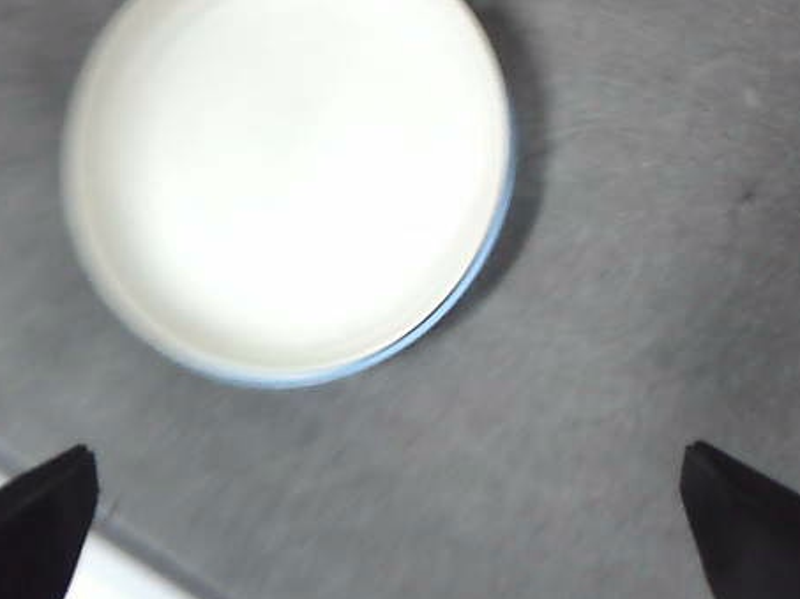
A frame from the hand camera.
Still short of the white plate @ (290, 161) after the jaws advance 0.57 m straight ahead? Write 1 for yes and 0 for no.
0
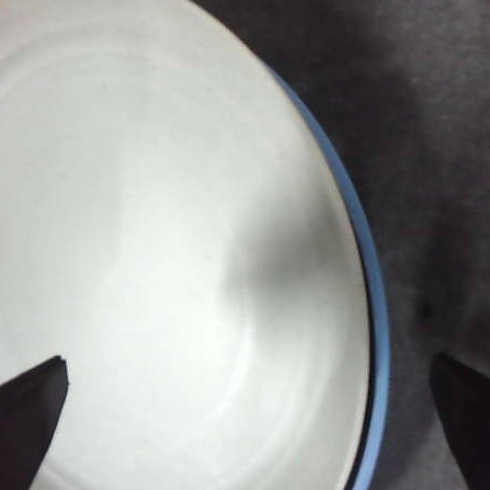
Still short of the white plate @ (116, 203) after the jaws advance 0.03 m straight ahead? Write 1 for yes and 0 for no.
1
